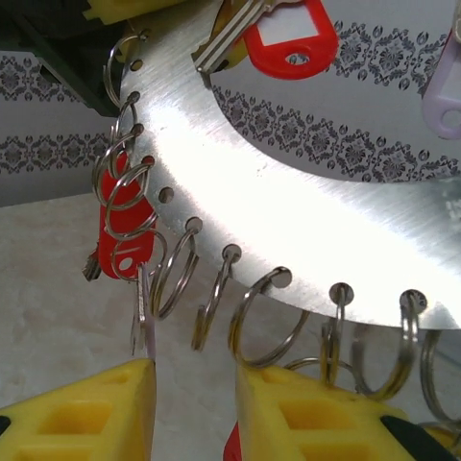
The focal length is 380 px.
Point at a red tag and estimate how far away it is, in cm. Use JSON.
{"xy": [270, 58], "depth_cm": 9.5}
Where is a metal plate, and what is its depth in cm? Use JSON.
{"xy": [428, 235], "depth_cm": 6.5}
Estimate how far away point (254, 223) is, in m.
0.078
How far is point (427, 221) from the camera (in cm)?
6.6
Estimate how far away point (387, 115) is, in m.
0.525
